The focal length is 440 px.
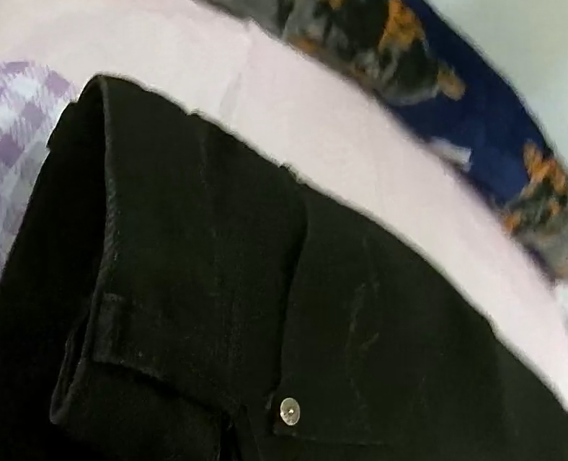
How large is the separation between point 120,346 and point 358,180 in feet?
0.962

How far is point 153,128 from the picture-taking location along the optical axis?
14.6 centimetres

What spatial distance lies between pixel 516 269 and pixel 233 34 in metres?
0.495

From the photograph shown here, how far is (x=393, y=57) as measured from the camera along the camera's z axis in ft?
1.315

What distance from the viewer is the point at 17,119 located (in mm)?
174

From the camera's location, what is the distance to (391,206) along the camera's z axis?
1.223ft

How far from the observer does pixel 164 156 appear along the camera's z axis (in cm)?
13.9

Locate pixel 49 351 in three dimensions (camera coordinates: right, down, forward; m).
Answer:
(-0.066, 0.033, 0.109)

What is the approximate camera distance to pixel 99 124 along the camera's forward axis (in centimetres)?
13.9

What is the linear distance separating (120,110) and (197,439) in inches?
4.27

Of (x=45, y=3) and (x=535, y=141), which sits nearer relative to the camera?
(x=45, y=3)

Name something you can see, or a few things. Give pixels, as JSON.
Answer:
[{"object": "metal rivet", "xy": [288, 408]}, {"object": "black pants", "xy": [258, 318]}]

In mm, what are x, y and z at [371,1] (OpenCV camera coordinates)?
(89, -212, 368)

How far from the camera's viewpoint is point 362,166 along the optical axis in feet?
1.217

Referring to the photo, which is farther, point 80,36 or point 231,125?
point 231,125

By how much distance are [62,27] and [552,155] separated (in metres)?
0.584

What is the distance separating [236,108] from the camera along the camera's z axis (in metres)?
0.288
